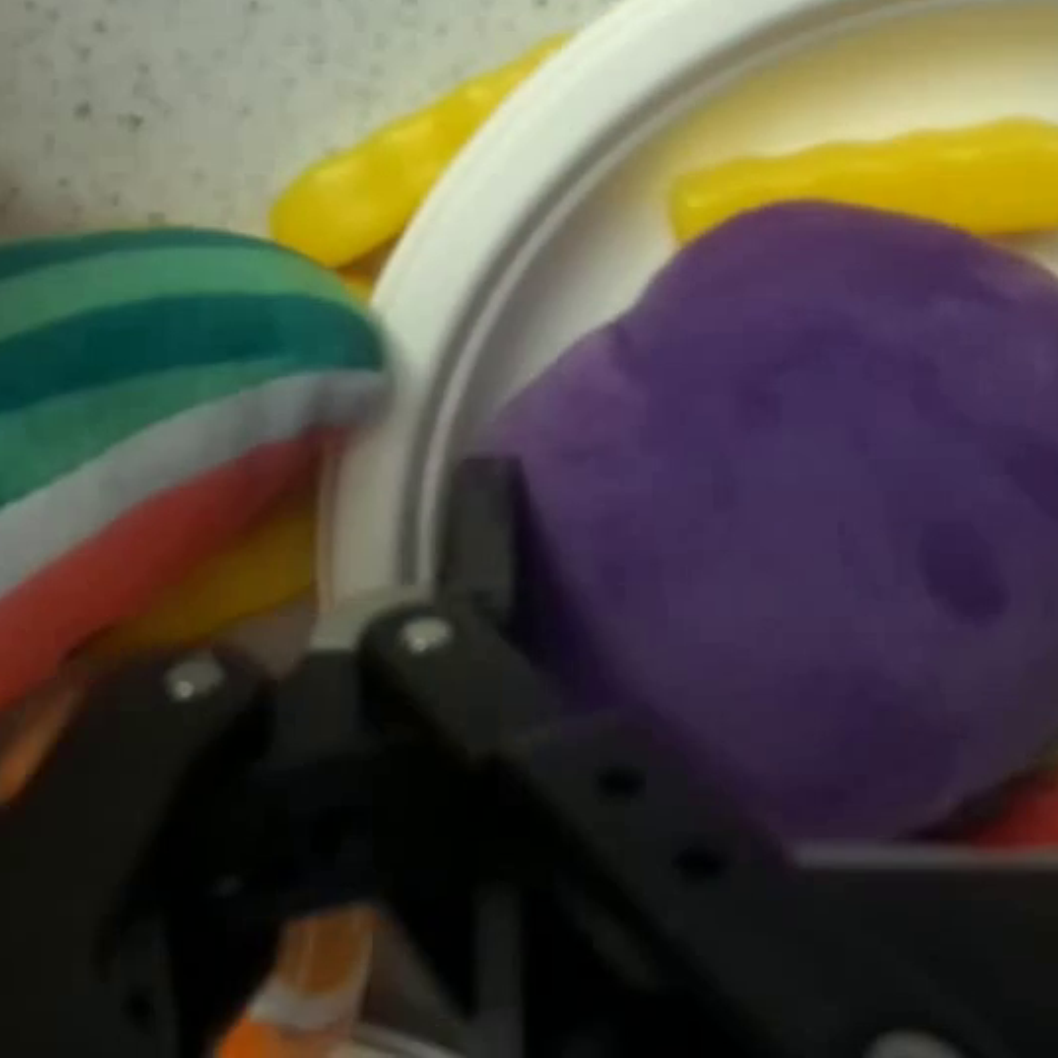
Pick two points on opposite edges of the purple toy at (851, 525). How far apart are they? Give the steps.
Physical size ≈ 6.2 cm
Edges: (646, 290), (1047, 748)
Size in the image = √((1047 − 646)² + (748 − 290)²) = 609 px
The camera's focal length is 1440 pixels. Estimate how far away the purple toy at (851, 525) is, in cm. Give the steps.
Depth = focal length × physical size ÷ size in the image = 1440 × 6.2 ÷ 609 = 14.7 cm
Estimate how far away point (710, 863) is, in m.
0.087
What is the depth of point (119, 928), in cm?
8.8
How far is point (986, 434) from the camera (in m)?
0.141
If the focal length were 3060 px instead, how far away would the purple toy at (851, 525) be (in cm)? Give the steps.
Depth = focal length × physical size ÷ size in the image = 3060 × 6.2 ÷ 609 = 31.2 cm
